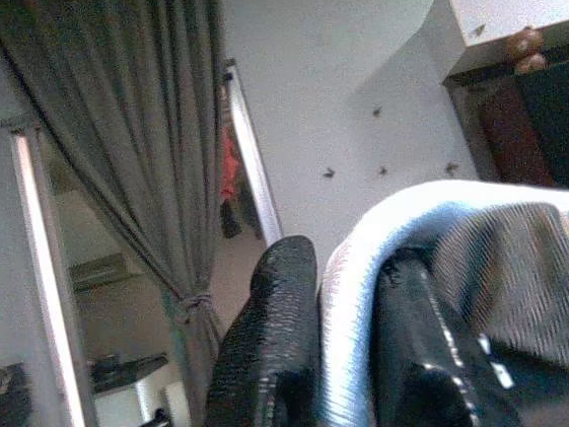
Input: what depth is the white shirt at pixel (483, 234) at
[millimetres]
Output: About 83 mm.
Input: How far into the scene is the spot at pixel (368, 304), counting from the camera, in millimetres?
Output: About 72 mm.
Input: Can you tell if the spot at pixel (516, 308) is more than 30 mm away from the camera?
Output: Yes.
Input: Please give distance of the white shirt at pixel (483, 234) from the spot at pixel (516, 308). [millimetres]
Output: About 16 mm.
Input: How far is the spot at pixel (254, 310) to the spot at pixel (322, 368), in millimetres?
Output: About 15 mm.
Input: i need the depth for the spot at pixel (322, 368)
[millimetres]
Output: About 67 mm.
Input: How far does the spot at pixel (428, 294) lie from the point of view of this shot, in millimetres?
Output: About 69 mm.
